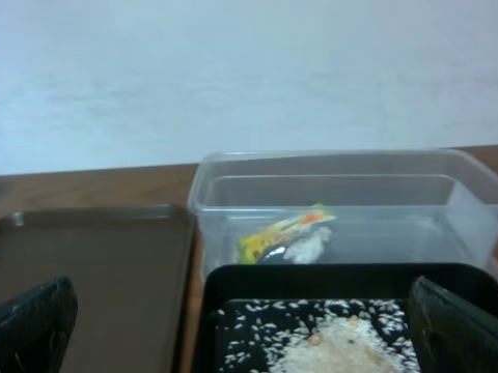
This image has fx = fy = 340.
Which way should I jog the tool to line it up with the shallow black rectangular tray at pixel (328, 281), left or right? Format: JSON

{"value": "right"}

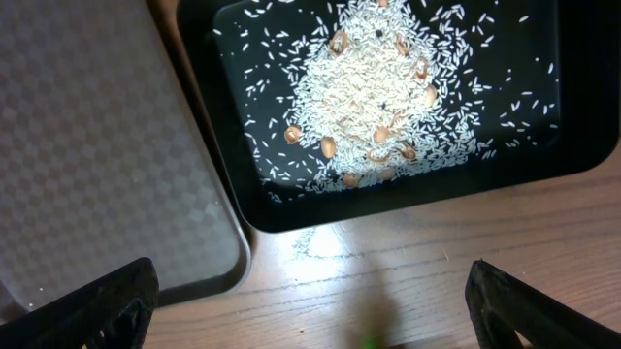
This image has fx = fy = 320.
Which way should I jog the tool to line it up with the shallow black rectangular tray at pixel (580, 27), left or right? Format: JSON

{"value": "right"}

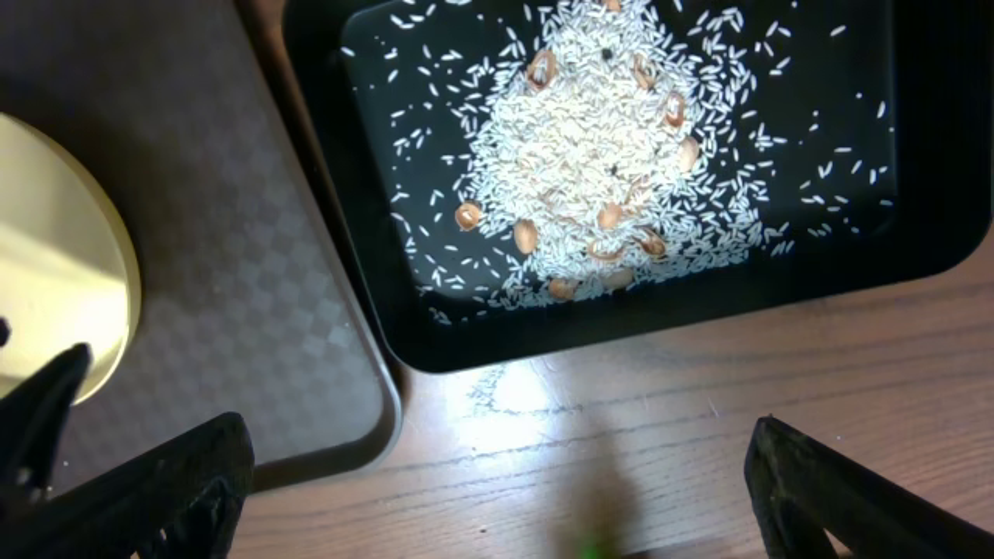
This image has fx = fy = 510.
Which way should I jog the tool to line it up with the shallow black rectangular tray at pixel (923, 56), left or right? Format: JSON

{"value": "right"}

